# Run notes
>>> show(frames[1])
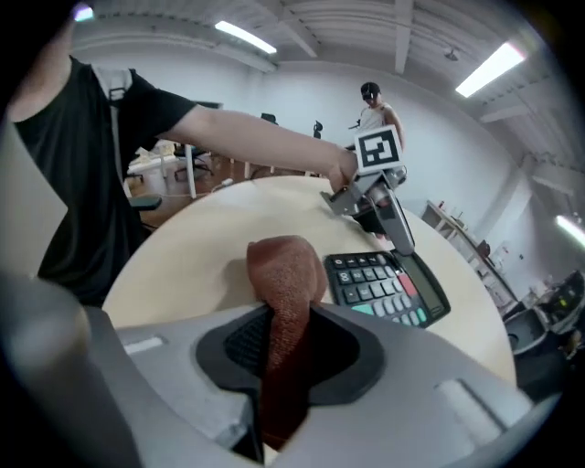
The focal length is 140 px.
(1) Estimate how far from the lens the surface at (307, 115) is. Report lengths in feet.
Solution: 8.6 feet
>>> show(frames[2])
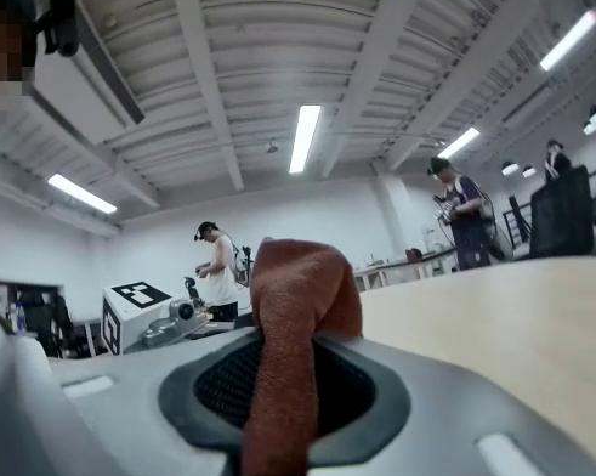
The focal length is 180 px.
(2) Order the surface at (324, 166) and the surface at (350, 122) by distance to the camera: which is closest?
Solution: the surface at (350, 122)
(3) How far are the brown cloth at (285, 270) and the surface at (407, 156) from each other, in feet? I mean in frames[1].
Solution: 10.8 feet
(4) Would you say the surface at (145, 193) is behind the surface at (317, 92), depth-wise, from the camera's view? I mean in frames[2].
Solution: yes
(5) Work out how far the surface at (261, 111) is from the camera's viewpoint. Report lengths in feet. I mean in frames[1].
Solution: 10.0 feet
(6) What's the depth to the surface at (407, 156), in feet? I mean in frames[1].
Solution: 6.6 feet
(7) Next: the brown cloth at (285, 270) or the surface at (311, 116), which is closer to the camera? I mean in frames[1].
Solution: the brown cloth at (285, 270)
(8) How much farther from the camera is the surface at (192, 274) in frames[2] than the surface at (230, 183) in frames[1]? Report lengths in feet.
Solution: 3.2 feet
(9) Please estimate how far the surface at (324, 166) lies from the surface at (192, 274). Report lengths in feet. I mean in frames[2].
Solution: 11.0 feet
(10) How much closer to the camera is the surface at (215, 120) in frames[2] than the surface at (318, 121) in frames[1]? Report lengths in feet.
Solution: 2.4 feet
